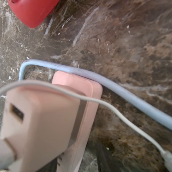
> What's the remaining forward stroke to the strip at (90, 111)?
10 millimeters
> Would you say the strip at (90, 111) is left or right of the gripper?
right
